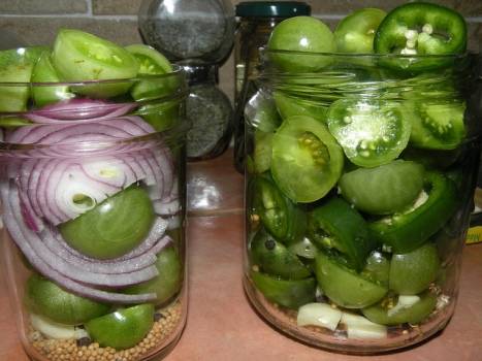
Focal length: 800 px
The distance separating the halved green tomato at (306, 159) and the sliced jalapeno at (418, 216) is roughly 0.052 m.
Looking through the camera, the red onion slice at (78, 111) is about 0.303 m away.
The red onion slice at (78, 111) lies at a distance from the green tomato wedge at (111, 225) of about 0.047 m.
Judging by eye, the halved green tomato at (306, 159) is 0.335 m from the camera.
The camera is separated from the green tomato wedge at (111, 225) by 0.317 m.
The sliced jalapeno at (418, 216) sits 0.332 m from the camera.
The distance from the camera to point (43, 214) is 0.315 m.
From the lens, point (322, 90) is about 0.334 m away.
